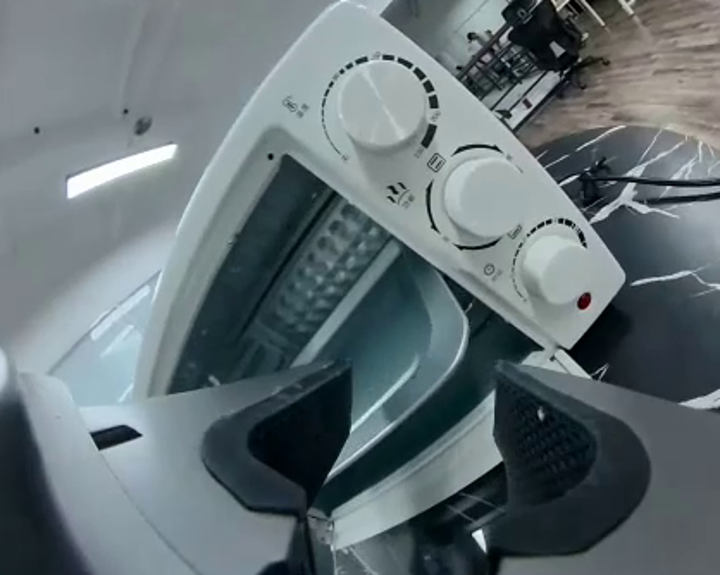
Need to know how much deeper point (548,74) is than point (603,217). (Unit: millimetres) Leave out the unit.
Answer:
1688
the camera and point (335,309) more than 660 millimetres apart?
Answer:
nope
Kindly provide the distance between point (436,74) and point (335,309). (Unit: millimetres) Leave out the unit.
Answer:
367
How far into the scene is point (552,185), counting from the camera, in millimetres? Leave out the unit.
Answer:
105
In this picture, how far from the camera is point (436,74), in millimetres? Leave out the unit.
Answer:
89
